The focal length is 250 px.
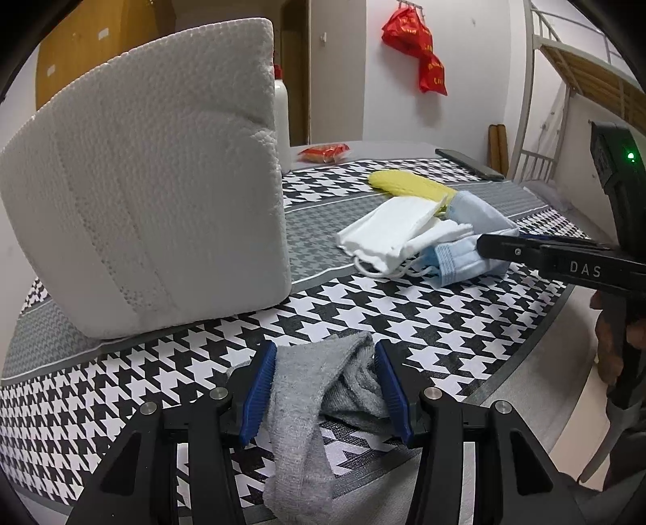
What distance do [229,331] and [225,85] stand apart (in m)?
0.134

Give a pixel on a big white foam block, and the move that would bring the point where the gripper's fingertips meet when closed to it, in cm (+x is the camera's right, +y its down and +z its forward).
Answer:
(149, 182), offset (-7.6, -7.8, -4.9)

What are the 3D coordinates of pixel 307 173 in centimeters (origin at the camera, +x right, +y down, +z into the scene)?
(-2.7, -15.8, 34.3)

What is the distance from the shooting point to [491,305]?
0.158 metres

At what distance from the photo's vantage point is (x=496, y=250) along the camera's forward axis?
0.151 meters

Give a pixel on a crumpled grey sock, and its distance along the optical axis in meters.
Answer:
(311, 395), 0.099 meters

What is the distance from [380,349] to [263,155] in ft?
0.329

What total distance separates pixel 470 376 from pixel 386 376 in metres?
0.067

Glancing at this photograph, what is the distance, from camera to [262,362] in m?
0.097

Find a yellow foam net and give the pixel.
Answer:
(407, 183)

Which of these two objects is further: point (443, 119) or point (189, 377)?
point (443, 119)

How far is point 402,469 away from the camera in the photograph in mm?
87

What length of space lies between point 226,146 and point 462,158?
1.783 ft

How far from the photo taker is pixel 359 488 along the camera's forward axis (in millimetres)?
82

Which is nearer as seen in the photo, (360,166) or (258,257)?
(258,257)

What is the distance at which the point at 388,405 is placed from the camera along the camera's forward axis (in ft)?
0.291

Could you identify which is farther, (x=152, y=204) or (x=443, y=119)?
(x=443, y=119)

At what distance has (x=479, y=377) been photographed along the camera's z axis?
118mm

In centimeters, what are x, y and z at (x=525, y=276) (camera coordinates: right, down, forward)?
(19.3, -0.4, 18.2)

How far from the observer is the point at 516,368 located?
118mm
